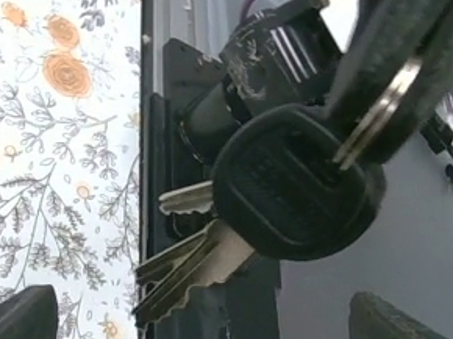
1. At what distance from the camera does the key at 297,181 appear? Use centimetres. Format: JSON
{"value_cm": 9.2}
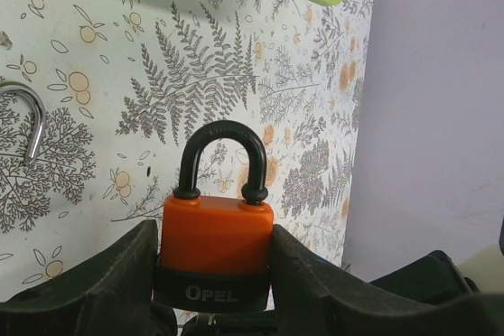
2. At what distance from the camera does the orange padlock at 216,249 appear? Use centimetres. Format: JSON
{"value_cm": 13.0}
